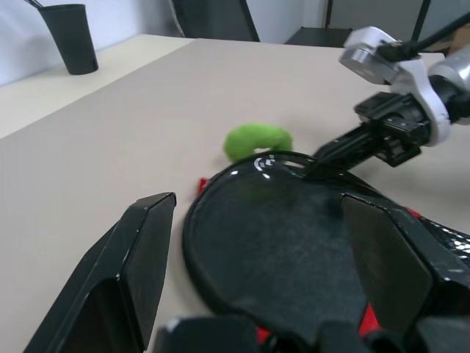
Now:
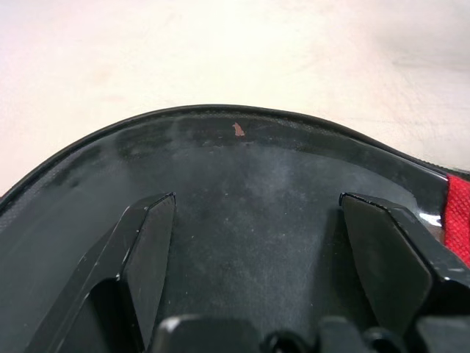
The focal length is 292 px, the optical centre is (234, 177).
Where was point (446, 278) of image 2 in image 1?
on the gripper
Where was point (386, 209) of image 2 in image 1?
on the gripper
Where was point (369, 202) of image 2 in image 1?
on the gripper
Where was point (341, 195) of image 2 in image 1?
on the gripper
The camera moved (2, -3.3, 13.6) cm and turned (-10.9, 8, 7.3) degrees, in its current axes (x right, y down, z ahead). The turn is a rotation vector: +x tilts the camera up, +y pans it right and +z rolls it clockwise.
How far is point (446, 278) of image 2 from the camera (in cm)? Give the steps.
Same point in image 1: it moves with the camera, so can't triangulate
Depth ≈ 5.7 cm
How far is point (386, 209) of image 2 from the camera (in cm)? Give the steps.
Same point in image 1: it moves with the camera, so can't triangulate
Depth ≈ 7.6 cm
